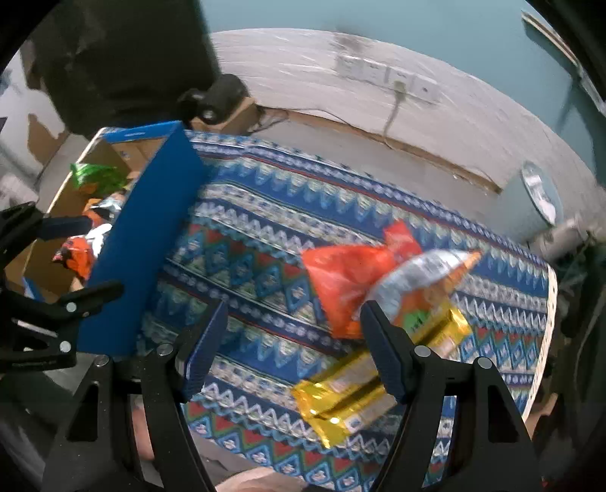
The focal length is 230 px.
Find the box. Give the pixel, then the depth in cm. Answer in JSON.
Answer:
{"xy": [152, 242], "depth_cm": 25.5}

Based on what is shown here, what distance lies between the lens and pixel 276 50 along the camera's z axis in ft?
1.99

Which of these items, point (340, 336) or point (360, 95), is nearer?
point (340, 336)

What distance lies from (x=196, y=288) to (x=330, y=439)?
0.23 meters

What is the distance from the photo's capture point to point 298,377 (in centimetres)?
23.4

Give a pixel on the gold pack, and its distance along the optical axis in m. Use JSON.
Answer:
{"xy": [341, 397], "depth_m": 0.197}

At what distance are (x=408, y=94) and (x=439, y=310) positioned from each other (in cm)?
69.2

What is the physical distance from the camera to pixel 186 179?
29.4cm

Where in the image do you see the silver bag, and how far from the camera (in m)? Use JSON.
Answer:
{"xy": [417, 280], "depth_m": 0.199}

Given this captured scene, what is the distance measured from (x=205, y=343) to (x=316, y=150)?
839 mm

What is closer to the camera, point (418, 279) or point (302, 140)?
point (418, 279)

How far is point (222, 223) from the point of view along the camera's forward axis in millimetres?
288

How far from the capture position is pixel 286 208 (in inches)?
11.91

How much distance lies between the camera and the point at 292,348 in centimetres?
24.8

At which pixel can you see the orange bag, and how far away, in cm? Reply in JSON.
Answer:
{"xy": [345, 280], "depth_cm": 24.2}

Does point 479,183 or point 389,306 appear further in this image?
point 479,183

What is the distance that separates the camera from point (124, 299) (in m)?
0.22

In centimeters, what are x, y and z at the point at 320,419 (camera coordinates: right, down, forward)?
(2.9, 18.4, 19.5)

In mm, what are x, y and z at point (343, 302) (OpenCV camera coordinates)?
(53, 62, 240)

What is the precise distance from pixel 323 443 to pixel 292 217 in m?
0.28

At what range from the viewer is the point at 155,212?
0.25 meters
